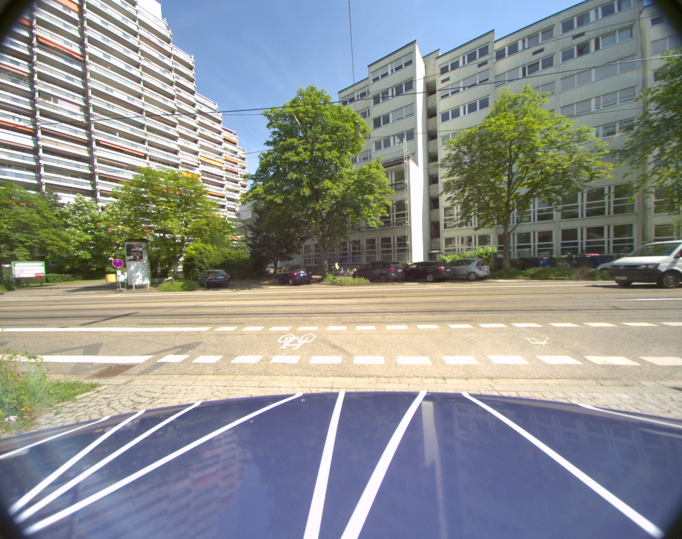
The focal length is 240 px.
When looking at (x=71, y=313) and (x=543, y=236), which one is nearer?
(x=71, y=313)

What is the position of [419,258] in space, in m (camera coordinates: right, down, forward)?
(8.42, -1.53, 26.25)

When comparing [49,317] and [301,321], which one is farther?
[49,317]

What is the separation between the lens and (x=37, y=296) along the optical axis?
1853 centimetres

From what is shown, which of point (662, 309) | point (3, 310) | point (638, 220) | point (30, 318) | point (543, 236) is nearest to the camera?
point (662, 309)

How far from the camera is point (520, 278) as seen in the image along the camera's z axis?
1640 cm

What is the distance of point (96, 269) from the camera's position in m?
39.6

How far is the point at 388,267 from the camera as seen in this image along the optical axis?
645 inches

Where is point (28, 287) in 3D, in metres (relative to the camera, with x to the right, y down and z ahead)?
(-35.50, 1.71, 27.04)

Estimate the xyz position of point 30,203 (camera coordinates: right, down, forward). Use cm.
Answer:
(-3059, -678, 2349)

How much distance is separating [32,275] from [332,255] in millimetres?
38050

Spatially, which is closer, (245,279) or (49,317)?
(49,317)

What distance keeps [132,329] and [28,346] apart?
1898 mm

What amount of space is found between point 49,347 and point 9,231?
27.7 m

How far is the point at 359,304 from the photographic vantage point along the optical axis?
9479mm

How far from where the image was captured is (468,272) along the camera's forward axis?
16559mm

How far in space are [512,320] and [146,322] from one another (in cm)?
1091

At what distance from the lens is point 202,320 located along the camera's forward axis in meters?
7.56

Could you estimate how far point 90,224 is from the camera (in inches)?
1278

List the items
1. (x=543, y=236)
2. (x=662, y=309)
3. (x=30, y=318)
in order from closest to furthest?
(x=662, y=309) < (x=30, y=318) < (x=543, y=236)

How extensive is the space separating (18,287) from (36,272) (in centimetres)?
948

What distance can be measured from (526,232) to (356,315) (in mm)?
27759

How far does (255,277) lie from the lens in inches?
968
